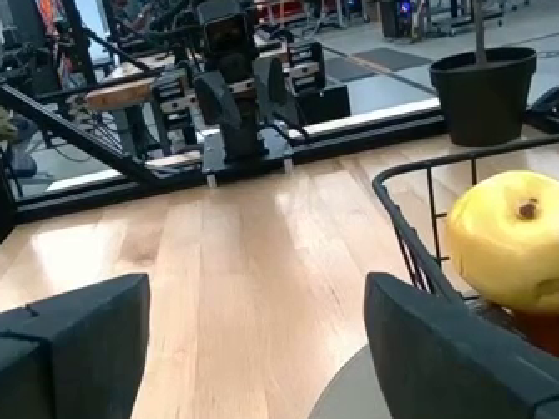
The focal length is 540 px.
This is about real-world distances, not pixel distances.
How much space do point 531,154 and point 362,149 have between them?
0.685 ft

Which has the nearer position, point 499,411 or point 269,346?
point 499,411

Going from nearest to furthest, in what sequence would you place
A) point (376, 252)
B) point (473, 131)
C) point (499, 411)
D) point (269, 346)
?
1. point (499, 411)
2. point (269, 346)
3. point (376, 252)
4. point (473, 131)

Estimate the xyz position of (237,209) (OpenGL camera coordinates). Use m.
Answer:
(-0.051, 0.000, -0.657)

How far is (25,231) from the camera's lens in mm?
720

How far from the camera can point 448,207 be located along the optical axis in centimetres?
56.2

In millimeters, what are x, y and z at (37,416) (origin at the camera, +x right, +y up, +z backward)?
(-25, -21, -53)

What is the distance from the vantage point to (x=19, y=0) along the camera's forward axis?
312.4cm

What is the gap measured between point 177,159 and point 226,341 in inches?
17.49

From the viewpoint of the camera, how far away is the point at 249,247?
22.11 inches

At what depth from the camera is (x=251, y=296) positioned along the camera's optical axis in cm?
47.5

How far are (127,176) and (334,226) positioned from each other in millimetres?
340

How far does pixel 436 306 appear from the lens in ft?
0.317

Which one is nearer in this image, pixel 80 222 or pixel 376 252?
pixel 376 252

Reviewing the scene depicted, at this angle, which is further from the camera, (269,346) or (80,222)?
(80,222)

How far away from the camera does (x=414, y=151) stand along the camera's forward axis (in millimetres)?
730

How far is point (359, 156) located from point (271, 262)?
28.6 centimetres

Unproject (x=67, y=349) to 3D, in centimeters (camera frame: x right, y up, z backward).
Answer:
(-2.7, -1.8, -6.6)

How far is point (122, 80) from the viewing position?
1.995 meters

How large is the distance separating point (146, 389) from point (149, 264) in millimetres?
199

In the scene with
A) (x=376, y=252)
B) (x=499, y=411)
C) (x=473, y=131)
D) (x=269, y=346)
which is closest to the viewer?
(x=499, y=411)

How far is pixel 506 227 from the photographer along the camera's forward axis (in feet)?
0.909

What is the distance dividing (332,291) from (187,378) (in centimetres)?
14.1
